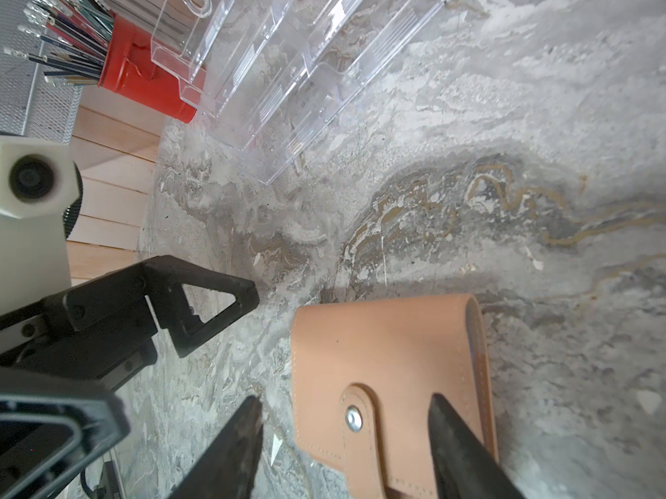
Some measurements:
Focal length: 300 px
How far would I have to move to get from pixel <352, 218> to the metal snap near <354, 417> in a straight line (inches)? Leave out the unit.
4.1
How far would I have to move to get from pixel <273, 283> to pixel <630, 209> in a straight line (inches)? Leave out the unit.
8.3
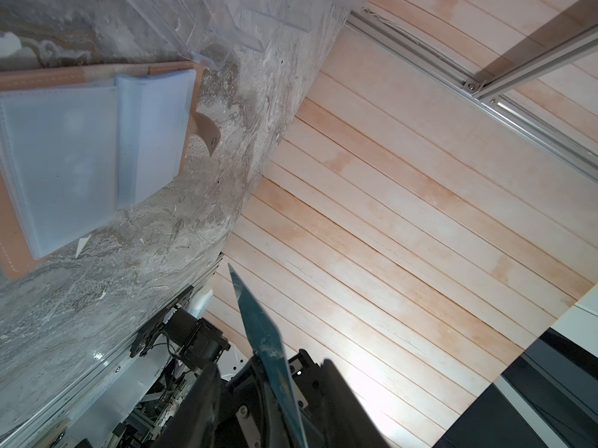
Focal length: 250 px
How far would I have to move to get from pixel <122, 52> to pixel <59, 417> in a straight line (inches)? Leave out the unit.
16.7
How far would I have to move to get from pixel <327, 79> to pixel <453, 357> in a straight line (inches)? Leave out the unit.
34.6
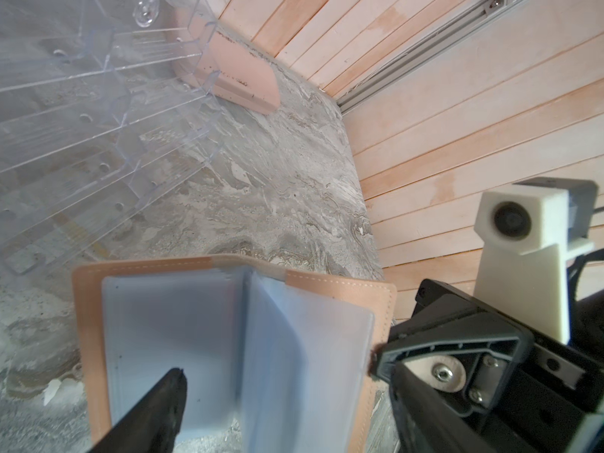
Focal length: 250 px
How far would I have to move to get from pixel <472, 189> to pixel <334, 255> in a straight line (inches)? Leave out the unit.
14.7
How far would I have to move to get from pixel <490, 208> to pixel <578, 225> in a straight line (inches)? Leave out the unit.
1.4
